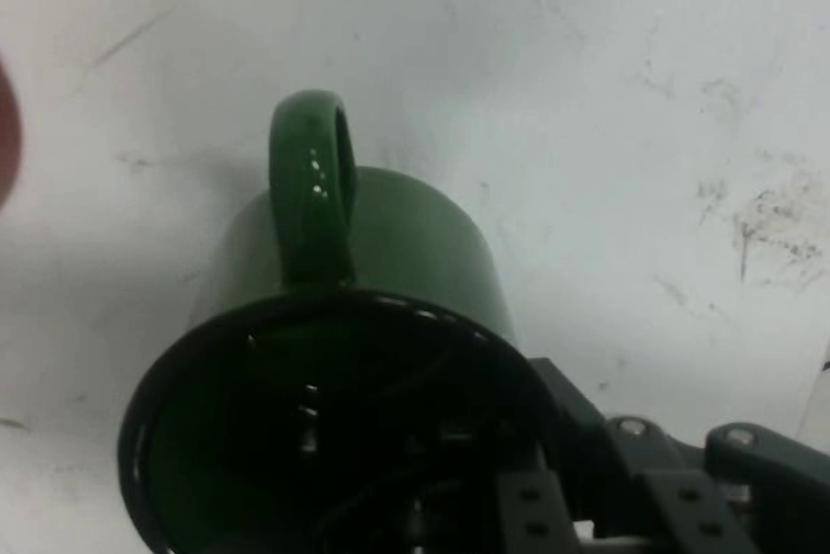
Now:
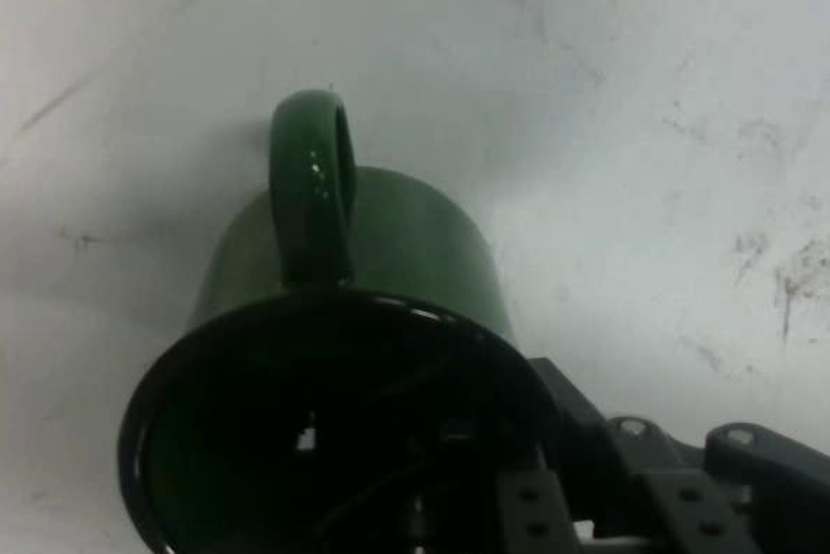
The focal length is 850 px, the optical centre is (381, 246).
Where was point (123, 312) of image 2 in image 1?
[167, 230]
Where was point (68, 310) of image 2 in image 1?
[120, 227]
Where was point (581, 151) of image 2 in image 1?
[567, 101]
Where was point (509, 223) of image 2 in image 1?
[503, 164]
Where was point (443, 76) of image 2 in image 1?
[451, 31]
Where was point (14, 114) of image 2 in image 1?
[90, 50]
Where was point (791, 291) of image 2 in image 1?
[747, 235]
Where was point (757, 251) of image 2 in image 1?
[717, 197]
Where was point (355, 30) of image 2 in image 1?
out of view
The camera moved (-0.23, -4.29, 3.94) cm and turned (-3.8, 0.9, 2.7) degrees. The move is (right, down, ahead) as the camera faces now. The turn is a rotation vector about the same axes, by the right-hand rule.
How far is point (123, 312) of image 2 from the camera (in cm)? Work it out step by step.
Same point in image 1: (167, 230)
Lens distortion: small
Corrected for the turn = (167, 230) rotated by (3.8, -0.9, -2.7) degrees = (150, 184)
Parallax in y = 184 - 312 = -128 px
Pixels from centre = 184 - 246 = -62 px
Depth = (focal length × move down - pixels from centre × move ahead) / parallax = (850 × (-4.29) - (-62) × 3.94) / (-128) = (-3646.5 - (-244.28)) / (-128) = -3402.22 / (-128) = 26.6 cm
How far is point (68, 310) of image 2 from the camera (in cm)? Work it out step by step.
Same point in image 1: (120, 227)
Lens distortion: small
Corrected for the turn = (120, 227) rotated by (3.8, -0.9, -2.7) degrees = (103, 183)
Parallax in y = 183 - 310 = -127 px
Pixels from centre = 183 - 246 = -63 px
Depth = (focal length × move down - pixels from centre × move ahead) / parallax = (850 × (-4.29) - (-63) × 3.94) / (-127) = (-3646.5 - (-248.22)) / (-127) = -3398.28 / (-127) = 26.8 cm
